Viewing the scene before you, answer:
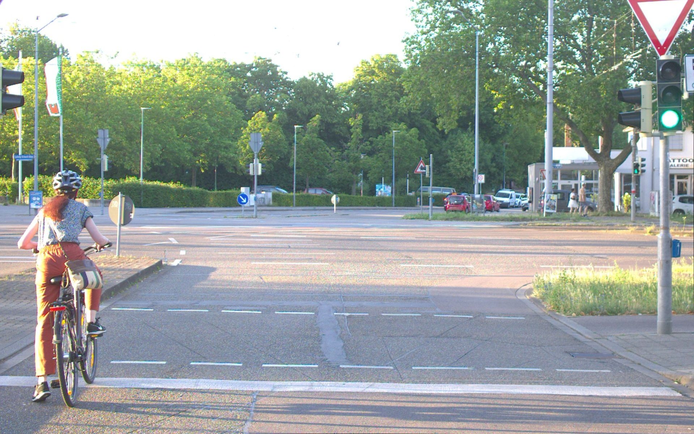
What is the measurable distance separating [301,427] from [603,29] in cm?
6184

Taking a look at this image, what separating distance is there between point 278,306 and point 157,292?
107 inches

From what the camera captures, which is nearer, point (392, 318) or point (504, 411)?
point (504, 411)

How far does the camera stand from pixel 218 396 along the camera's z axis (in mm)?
9590

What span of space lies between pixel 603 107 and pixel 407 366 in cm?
5283

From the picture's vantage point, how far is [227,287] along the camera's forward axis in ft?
63.5

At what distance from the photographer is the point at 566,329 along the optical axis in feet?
50.4

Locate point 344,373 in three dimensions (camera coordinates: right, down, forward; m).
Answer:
(0.00, 1.43, 11.15)

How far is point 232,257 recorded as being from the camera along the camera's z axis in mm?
26347

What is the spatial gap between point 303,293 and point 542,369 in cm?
752

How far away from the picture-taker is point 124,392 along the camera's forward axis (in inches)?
377

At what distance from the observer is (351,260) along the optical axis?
25.9 meters

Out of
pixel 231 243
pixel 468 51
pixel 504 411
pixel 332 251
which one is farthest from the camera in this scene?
pixel 468 51

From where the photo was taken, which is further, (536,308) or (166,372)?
(536,308)

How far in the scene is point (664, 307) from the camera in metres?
16.7

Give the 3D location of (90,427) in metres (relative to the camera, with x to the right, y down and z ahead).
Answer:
(-1.71, 1.43, 8.32)

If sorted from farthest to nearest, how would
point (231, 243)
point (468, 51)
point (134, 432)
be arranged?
point (468, 51) → point (231, 243) → point (134, 432)

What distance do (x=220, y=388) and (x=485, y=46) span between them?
190ft

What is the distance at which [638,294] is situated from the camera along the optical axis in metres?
18.0

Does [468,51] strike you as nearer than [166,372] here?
No

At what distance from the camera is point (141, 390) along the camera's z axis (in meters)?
9.83

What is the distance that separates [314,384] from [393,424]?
1.89m

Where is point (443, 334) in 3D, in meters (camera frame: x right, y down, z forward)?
(1.13, 1.38, 14.13)
